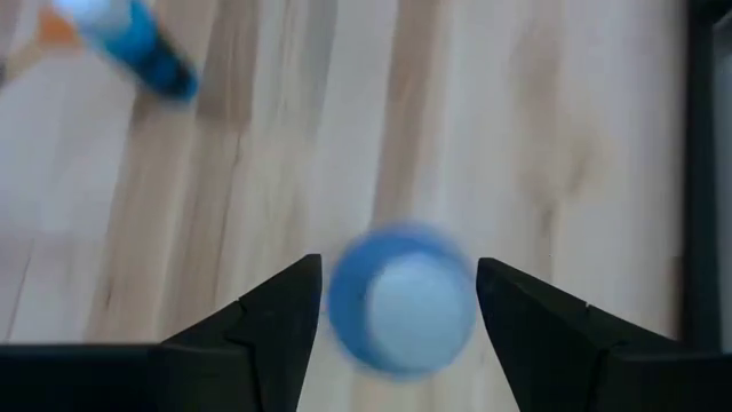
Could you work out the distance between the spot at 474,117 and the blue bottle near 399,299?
21.2 centimeters
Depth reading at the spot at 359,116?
26.8 centimeters
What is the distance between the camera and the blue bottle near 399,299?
9.4 centimeters
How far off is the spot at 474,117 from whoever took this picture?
27.3 centimeters
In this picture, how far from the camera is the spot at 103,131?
25.4 centimeters
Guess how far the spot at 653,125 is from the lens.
28.2 centimeters
